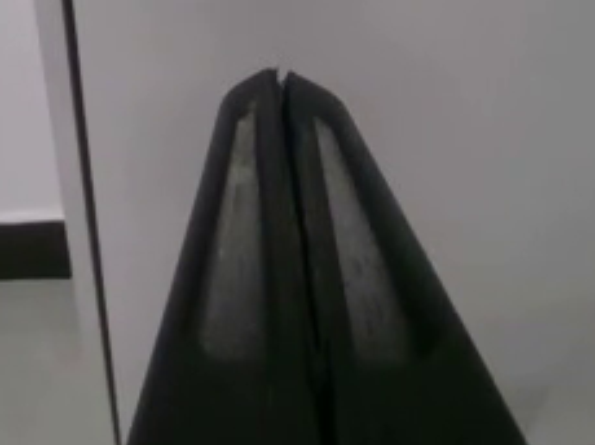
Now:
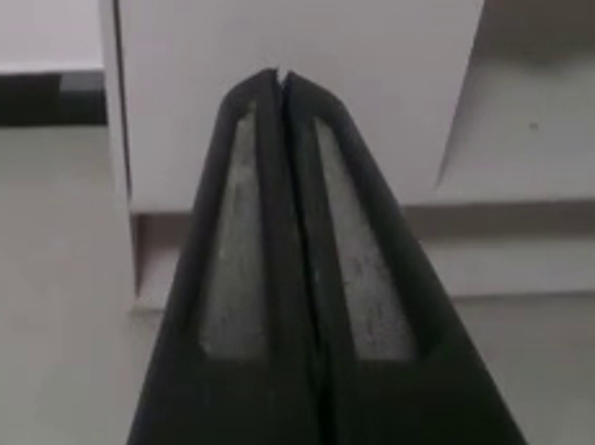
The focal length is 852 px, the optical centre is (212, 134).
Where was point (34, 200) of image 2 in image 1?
[0, 388]
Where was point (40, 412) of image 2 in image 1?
out of view
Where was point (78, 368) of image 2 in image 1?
out of view
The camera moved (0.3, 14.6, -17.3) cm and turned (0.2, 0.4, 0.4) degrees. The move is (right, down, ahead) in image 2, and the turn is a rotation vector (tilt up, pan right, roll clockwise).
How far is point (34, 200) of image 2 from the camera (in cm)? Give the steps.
Same point in image 1: (0, 388)
Lens distortion: small
Without the rotation = (0, 388) rotated by (-0.2, -0.4, -0.4) degrees = (-5, 393)
Parallax in y = 393 - 200 = 193 px
Pixels from centre = 393 - 134 = 259 px
Depth = (focal length × move down - pixels from centre × move ahead) / parallax = (852 × 14.6 - 259 × (-17.3)) / 193 = (12439.2 - (-4480.7)) / 193 = 16919.9 / 193 = 87.7 cm
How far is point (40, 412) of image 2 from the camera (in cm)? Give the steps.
Same point in image 1: out of view, so can't triangulate
Estimated depth ≈ 71.1 cm
